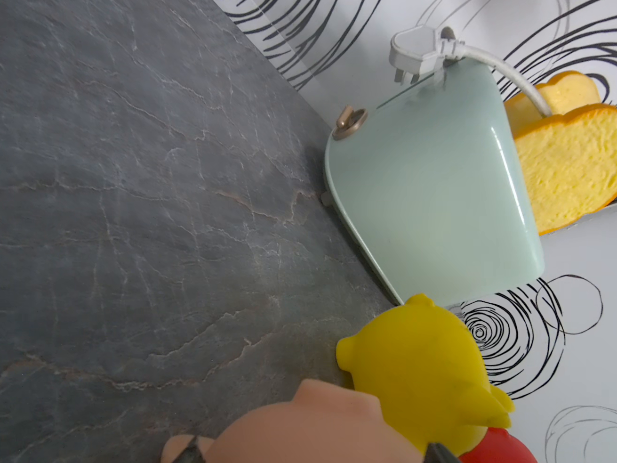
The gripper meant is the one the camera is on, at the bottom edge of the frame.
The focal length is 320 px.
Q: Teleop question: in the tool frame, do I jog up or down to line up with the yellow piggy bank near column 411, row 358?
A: Down.
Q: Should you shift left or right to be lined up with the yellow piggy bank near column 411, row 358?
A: Right.
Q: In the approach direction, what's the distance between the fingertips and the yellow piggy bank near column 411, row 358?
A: 4.5 in.
